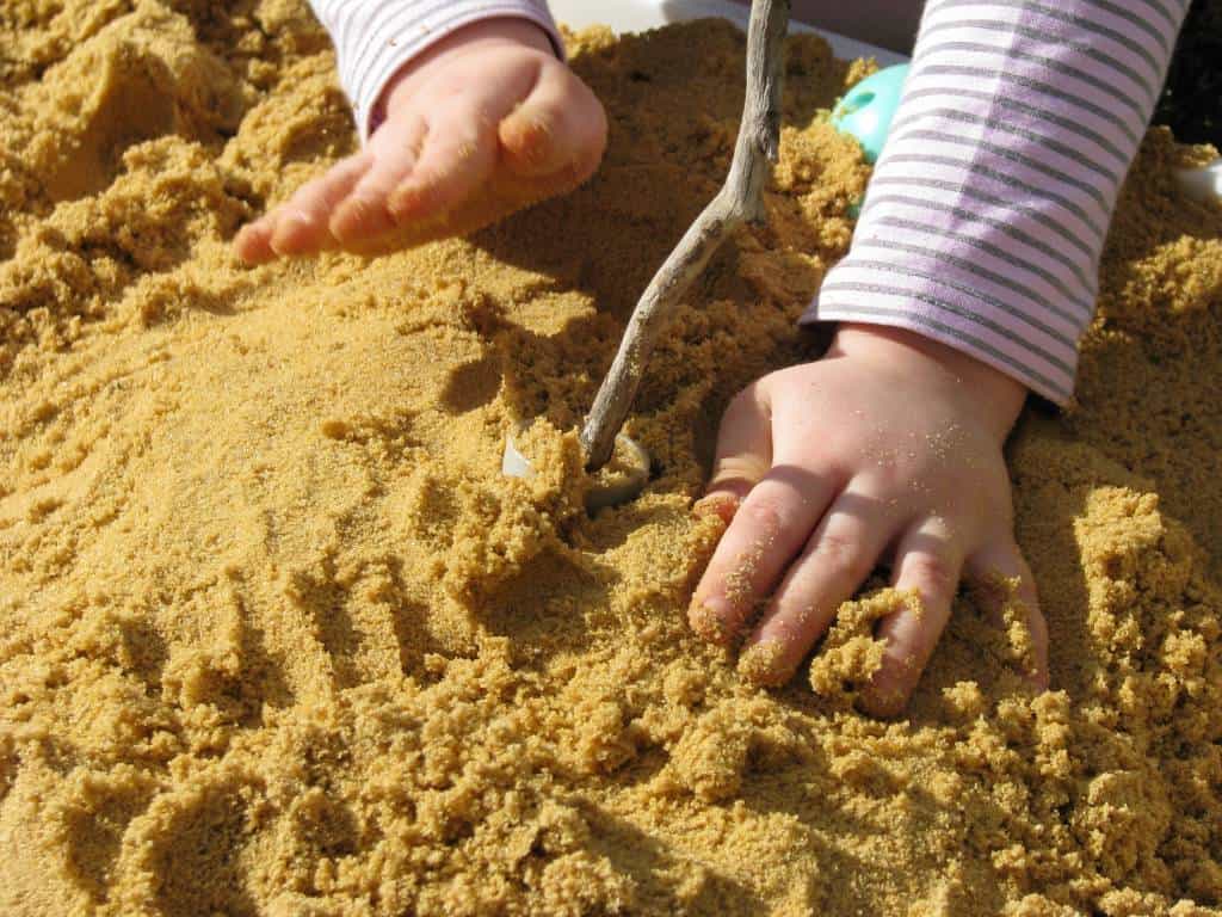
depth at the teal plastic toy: 20.9 inches
